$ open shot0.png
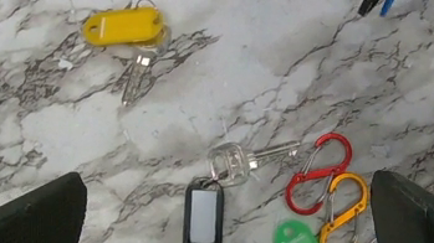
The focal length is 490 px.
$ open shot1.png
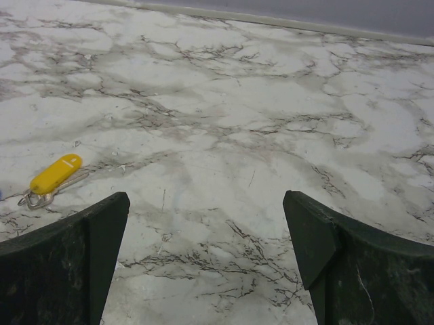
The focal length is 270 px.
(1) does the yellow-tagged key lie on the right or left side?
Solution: Left
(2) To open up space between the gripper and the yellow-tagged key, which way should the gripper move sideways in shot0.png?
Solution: Right
